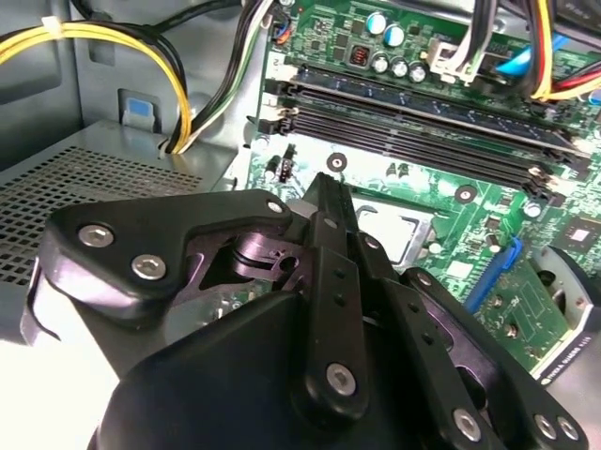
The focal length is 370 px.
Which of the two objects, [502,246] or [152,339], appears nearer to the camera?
[152,339]

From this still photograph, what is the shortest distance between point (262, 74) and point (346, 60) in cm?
4.3

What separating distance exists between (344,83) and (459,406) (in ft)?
0.457

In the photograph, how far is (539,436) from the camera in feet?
0.246

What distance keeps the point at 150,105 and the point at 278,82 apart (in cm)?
8.9

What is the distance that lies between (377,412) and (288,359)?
0.064 ft

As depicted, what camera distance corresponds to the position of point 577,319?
0.163m

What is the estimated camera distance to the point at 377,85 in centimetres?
17.5

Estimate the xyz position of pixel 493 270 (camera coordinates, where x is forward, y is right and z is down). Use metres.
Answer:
(0.226, 0.119, 0.029)

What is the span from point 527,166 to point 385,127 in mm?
76

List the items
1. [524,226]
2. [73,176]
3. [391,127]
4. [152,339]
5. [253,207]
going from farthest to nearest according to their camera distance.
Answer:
[524,226] > [391,127] > [73,176] > [253,207] > [152,339]

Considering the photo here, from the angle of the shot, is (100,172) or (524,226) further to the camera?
(524,226)

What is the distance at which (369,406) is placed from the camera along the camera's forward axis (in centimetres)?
7.0

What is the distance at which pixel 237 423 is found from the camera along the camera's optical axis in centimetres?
5.6

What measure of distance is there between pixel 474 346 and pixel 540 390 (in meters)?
0.017

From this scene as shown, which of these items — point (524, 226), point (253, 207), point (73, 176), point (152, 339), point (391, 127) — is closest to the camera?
point (152, 339)

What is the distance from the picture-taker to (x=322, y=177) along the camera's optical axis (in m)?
0.158

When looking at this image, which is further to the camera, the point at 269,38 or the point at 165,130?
the point at 165,130

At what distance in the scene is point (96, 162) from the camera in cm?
18.5

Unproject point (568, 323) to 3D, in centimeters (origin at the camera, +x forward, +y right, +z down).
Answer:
(16.5, 12.0, 4.5)

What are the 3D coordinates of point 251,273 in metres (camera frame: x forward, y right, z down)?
(0.113, -0.015, 0.015)

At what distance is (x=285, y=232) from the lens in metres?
0.117

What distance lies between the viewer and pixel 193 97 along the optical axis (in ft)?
0.694
